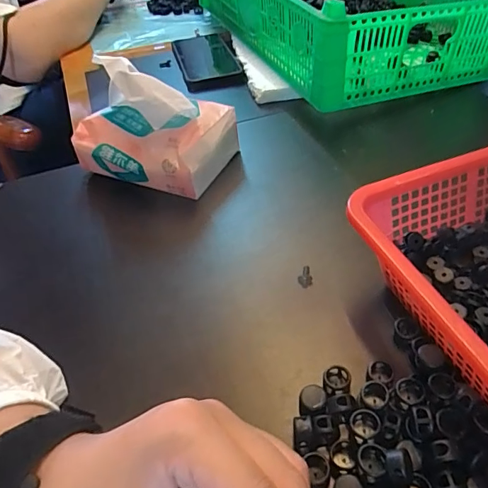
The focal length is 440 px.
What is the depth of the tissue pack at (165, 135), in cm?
42.7
